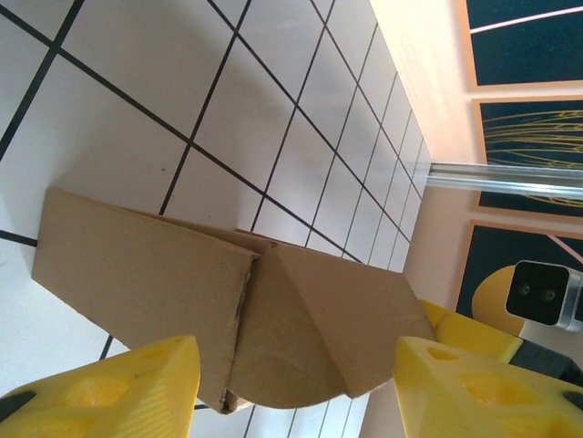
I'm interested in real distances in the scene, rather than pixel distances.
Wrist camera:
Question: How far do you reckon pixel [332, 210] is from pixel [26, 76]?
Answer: 13.6in

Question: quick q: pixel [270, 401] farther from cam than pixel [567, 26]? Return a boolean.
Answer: false

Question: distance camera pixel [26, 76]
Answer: 7.1in

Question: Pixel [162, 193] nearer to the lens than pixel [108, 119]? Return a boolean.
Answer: false

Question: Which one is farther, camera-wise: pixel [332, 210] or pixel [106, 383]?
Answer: pixel [332, 210]

